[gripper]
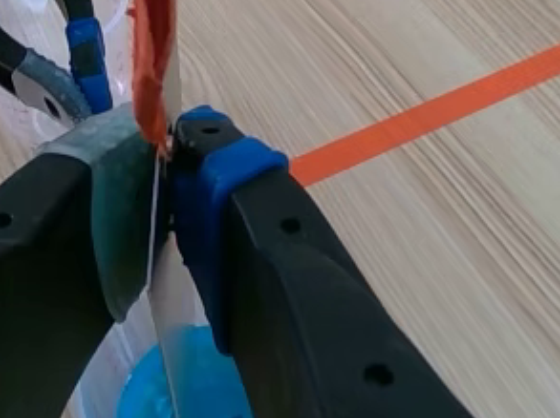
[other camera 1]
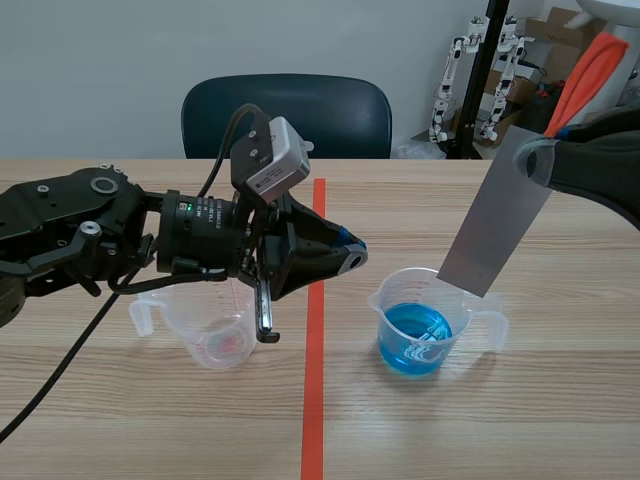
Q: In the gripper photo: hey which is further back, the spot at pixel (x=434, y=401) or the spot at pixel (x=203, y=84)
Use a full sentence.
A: Between the spot at pixel (x=203, y=84) and the spot at pixel (x=434, y=401), the one that lies farther from the camera is the spot at pixel (x=203, y=84).
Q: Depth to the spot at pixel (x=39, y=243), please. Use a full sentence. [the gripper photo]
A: The spot at pixel (x=39, y=243) has a depth from the camera of 3.4 inches.
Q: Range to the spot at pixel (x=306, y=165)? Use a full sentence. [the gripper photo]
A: The camera sees the spot at pixel (x=306, y=165) at a depth of 16.8 inches.
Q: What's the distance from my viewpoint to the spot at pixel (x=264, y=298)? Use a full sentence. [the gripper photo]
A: The spot at pixel (x=264, y=298) has a depth from the camera of 3.4 inches.
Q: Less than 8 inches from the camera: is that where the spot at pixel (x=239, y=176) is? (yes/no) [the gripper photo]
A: Yes
